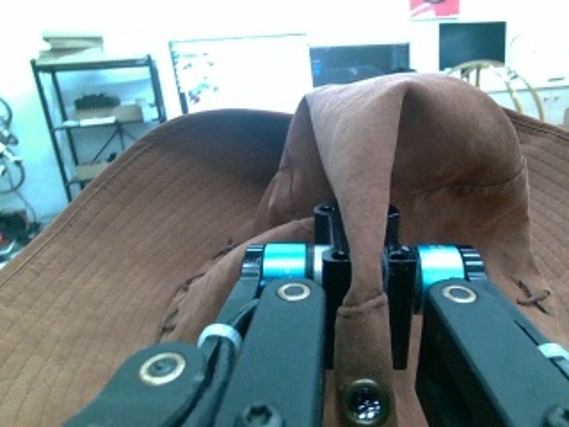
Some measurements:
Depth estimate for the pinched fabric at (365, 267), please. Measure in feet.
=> approx. 0.3 feet
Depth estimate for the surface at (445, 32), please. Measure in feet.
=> approx. 9.9 feet
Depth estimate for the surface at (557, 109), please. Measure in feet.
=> approx. 9.6 feet
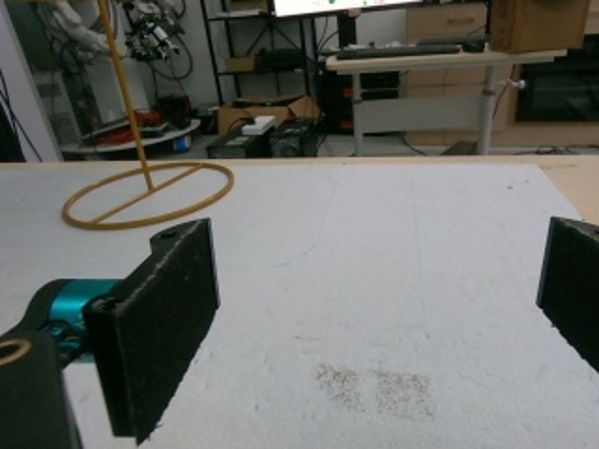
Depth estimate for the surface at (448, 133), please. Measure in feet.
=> approx. 8.3 feet
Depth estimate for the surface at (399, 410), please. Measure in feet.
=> approx. 0.6 feet
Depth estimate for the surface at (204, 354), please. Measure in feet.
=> approx. 0.7 feet
